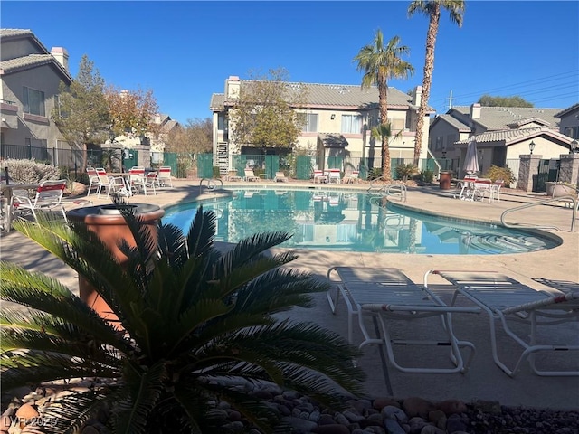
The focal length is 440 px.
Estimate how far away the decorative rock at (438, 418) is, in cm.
285.6
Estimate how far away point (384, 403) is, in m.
3.045
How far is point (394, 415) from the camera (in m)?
2.902
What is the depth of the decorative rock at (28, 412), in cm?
273.9
